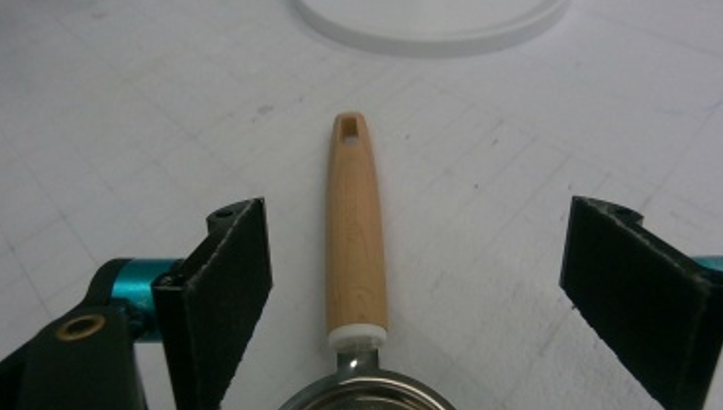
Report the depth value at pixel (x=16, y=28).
12.6 in

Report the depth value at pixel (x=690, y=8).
11.1 in

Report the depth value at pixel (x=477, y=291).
6.5 in

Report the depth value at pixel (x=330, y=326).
5.7 in

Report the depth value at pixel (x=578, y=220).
3.6 in

